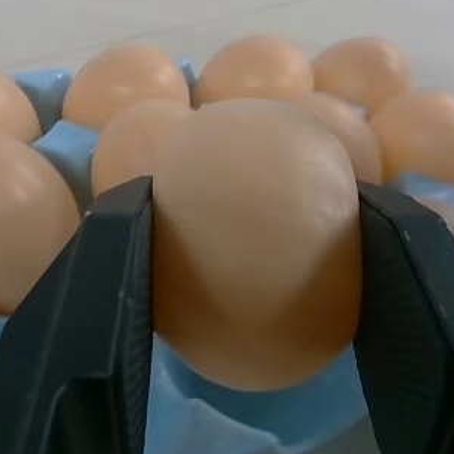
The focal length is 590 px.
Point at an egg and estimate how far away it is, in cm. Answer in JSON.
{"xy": [258, 277], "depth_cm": 8.2}
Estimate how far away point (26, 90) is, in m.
0.198
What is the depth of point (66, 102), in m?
0.190
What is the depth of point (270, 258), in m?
0.082
